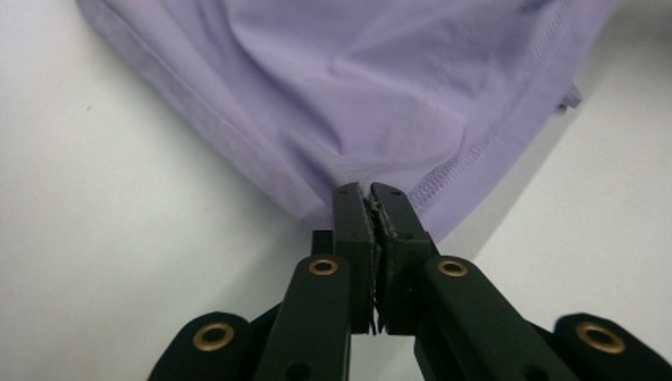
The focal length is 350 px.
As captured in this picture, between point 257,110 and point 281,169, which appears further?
point 257,110

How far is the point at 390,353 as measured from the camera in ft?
0.420

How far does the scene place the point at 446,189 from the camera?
14.8 cm

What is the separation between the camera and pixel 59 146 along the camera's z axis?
0.167 metres

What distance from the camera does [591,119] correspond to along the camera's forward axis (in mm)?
191

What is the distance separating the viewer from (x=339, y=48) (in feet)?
0.602

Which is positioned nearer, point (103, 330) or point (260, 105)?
point (103, 330)

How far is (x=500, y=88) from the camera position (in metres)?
0.177

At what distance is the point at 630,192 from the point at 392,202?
0.482ft

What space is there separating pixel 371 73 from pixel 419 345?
0.459 ft

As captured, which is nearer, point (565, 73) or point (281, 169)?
point (281, 169)

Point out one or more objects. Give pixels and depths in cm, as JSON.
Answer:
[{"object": "shorts", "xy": [357, 88], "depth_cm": 17.3}]

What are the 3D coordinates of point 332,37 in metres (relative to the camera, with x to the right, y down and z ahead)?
(-0.002, -0.083, 0.185)

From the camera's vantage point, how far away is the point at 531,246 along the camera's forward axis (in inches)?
5.96

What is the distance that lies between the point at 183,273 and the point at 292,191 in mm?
56

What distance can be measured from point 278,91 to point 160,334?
0.388ft

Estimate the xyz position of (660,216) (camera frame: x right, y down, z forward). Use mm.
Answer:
(153, 12, 162)

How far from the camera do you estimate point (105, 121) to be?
0.578 feet
